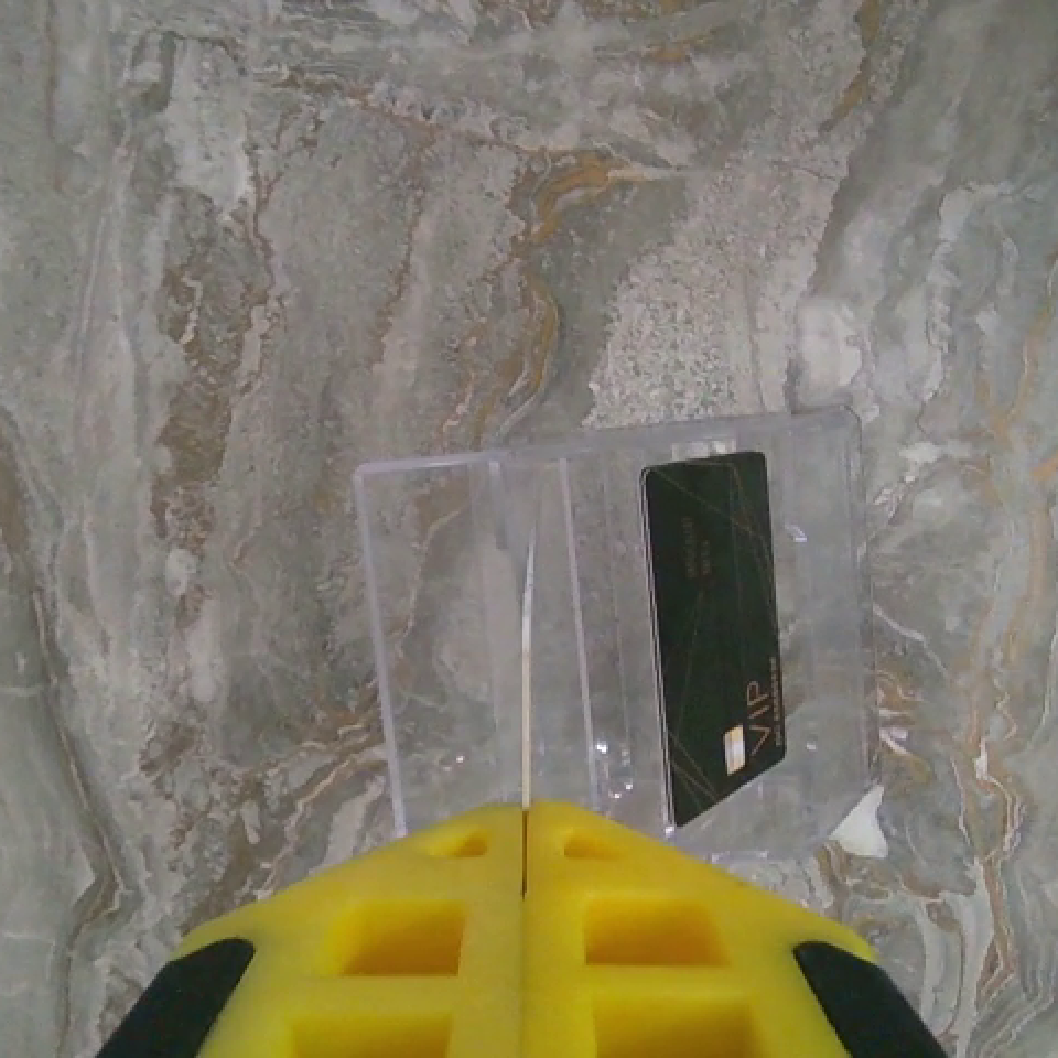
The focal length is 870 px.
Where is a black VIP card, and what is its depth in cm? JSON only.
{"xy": [717, 640], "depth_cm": 21.6}
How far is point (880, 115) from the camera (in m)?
0.218
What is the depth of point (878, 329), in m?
0.225
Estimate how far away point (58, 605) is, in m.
0.326
